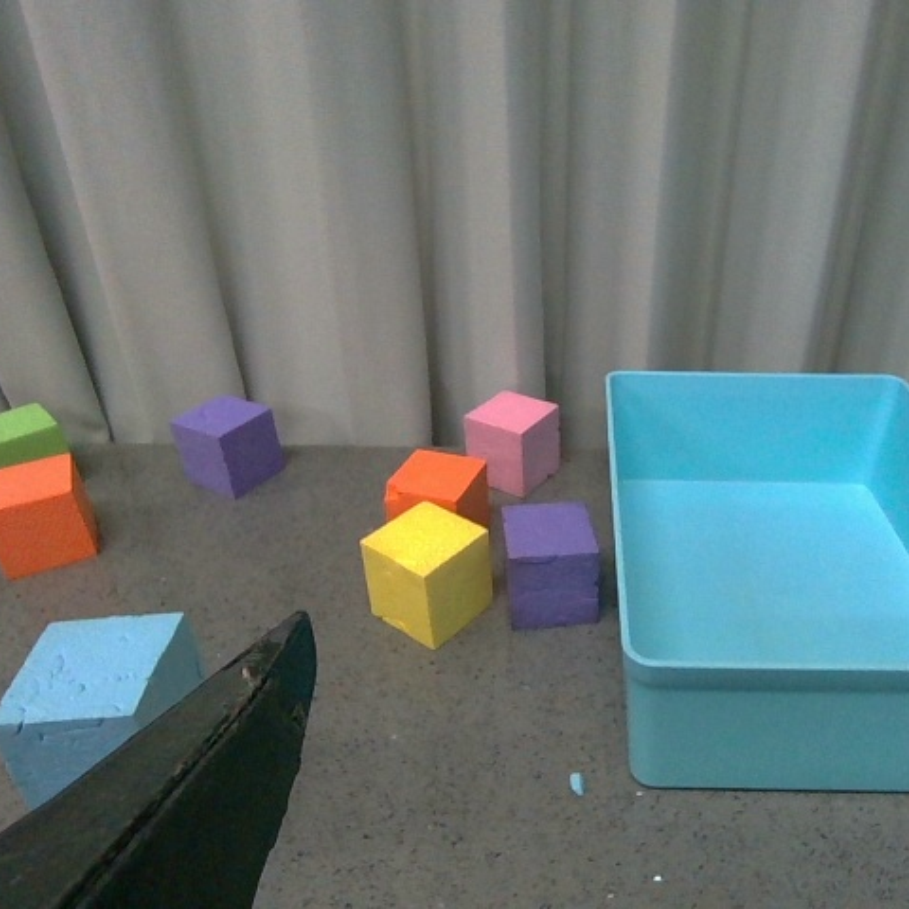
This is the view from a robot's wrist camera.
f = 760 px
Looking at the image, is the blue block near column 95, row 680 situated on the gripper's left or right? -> left
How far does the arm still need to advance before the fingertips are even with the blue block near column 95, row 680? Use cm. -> 15.8
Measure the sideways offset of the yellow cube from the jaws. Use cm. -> 8.3 left
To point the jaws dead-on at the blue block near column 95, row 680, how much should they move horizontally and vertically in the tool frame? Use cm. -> 20.6 left, 17.6 down
